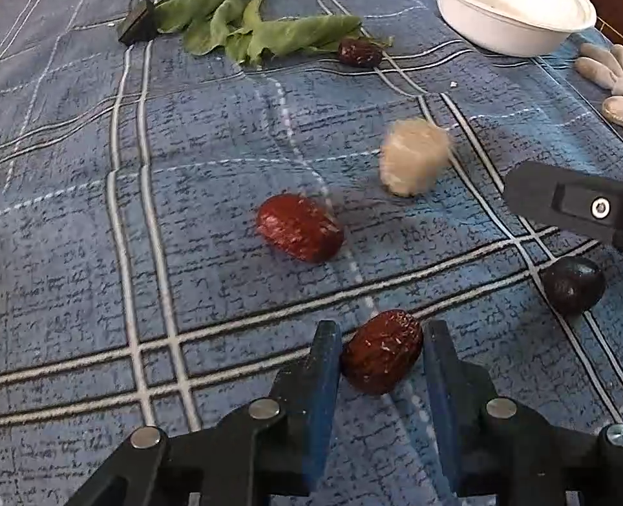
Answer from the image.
For this image, determine the depth of the dark plum at (574, 284). Roughly is fine. Use a full sentence. Answer: The camera is separated from the dark plum at (574, 284) by 13 cm.
How much distance separates the camera from the pale fuzzy ball at (415, 156)? Roughly is fine. Use a full sentence. Answer: The pale fuzzy ball at (415, 156) lies at roughly 15 cm from the camera.
Okay, how far behind the red date at (383, 360) does the blue checked cloth at (62, 156) sit? Roughly is fine. Use a full sentence. Answer: The depth of the blue checked cloth at (62, 156) exceeds that of the red date at (383, 360) by 6 cm.
Compared with the spot at pixel (130, 393), is the spot at pixel (390, 101) closer to the camera? Write 1 for yes and 0 for no. Answer: 0
What's the straight distance from the pale fuzzy ball at (415, 156) over to the blue checked cloth at (62, 156)? Roughly is fine. Use a full sentence. Answer: The straight-line distance between the pale fuzzy ball at (415, 156) and the blue checked cloth at (62, 156) is 17 cm.
From where the camera is, is the spot at pixel (584, 51) the more distant one compared to the spot at pixel (464, 88)? Write 1 for yes and 0 for no. Answer: 1
How far away does the spot at pixel (77, 142) sit from the point where this was shot? Roughly is fine. Use a full sentence. Answer: The z-distance from the camera to the spot at pixel (77, 142) is 17 cm.
